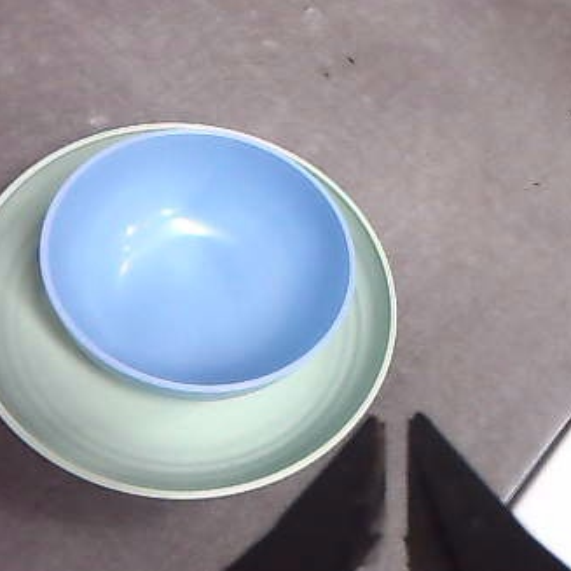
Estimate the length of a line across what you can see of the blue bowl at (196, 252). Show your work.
Actual span ≈ 14.2 cm
Edge pixels: (41, 262), (351, 262)
Apparent span = 351 - 41 = 310 px
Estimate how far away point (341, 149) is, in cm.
48.7
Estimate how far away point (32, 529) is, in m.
0.331
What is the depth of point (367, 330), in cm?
41.6
